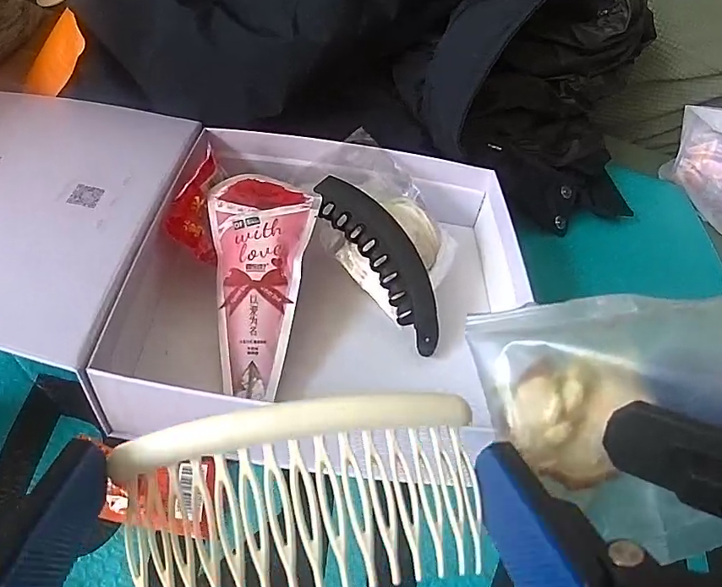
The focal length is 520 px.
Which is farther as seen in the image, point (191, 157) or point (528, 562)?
point (191, 157)

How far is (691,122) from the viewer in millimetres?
523

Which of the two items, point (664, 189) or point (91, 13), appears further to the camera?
point (664, 189)

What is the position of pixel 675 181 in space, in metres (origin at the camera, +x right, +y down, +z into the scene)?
(0.402, -0.138, 0.561)

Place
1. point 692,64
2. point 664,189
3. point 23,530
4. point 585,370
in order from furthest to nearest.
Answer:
point 692,64 > point 664,189 > point 585,370 > point 23,530

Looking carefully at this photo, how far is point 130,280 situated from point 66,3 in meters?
0.251

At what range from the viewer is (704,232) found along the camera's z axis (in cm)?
49.4

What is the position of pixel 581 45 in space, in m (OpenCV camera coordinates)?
(0.202, -0.217, 0.397)

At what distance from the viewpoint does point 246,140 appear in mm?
368

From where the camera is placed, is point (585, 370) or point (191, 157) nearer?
point (585, 370)

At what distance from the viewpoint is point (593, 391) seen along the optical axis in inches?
4.68

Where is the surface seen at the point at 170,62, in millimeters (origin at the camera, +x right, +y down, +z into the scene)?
(-127, -161, 317)

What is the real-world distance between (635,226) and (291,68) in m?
0.370

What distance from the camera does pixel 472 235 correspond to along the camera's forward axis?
0.410 m

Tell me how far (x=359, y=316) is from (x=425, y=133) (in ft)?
0.541

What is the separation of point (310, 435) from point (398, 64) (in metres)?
0.353

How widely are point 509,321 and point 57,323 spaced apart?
0.640 ft

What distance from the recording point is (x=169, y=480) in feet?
0.368

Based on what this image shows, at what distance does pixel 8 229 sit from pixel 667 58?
796 mm

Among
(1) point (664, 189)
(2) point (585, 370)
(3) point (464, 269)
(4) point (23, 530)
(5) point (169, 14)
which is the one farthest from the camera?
(1) point (664, 189)

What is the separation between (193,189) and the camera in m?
0.311

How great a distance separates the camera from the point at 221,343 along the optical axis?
0.283 meters

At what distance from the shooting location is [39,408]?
0.244 metres
